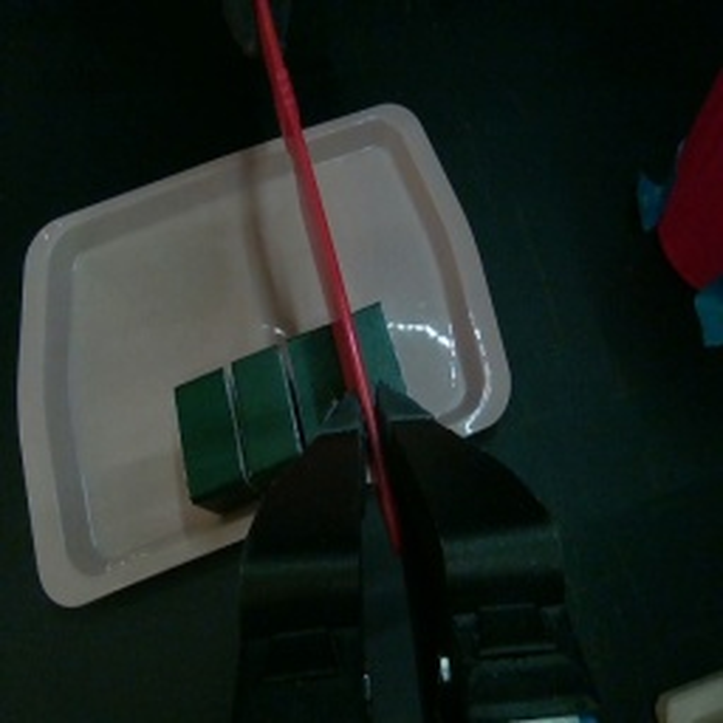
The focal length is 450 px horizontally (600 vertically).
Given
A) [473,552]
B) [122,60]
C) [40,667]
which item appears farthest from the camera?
[122,60]

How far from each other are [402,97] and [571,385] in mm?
162

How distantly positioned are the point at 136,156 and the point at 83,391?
118mm

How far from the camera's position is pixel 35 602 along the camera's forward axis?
0.20 meters

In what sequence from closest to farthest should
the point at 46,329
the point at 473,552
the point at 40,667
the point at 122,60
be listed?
the point at 473,552 < the point at 40,667 < the point at 46,329 < the point at 122,60

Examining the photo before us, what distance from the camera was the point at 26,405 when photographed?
0.21 m

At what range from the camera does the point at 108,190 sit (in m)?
0.27

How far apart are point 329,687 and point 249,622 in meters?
0.01

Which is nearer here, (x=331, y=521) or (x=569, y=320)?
(x=331, y=521)

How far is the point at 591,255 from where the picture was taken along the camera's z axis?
233 millimetres

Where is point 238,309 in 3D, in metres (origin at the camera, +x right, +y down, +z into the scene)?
(-0.066, -0.020, 0.236)

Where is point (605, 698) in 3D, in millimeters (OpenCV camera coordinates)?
(96, 101, 173)

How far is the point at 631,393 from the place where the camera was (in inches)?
8.27

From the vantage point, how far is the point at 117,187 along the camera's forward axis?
268 mm

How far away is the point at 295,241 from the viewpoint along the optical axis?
0.25m

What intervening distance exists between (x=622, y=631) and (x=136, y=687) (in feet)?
0.67

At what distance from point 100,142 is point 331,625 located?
0.30m

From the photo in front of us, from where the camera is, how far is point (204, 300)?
23.8 centimetres

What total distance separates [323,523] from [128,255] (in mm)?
224

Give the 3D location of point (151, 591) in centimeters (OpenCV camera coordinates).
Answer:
(-9.5, 7.8, 19.7)

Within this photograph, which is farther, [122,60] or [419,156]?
[122,60]

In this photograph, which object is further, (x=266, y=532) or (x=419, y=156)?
(x=419, y=156)

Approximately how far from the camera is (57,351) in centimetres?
22.7
